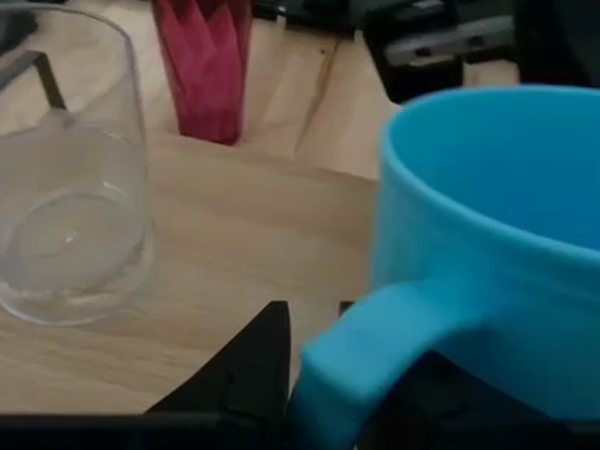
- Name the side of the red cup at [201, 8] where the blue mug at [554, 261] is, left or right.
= right
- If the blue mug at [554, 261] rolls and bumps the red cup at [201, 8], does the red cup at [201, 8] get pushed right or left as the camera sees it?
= left
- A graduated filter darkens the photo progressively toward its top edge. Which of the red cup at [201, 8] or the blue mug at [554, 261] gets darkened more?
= the red cup
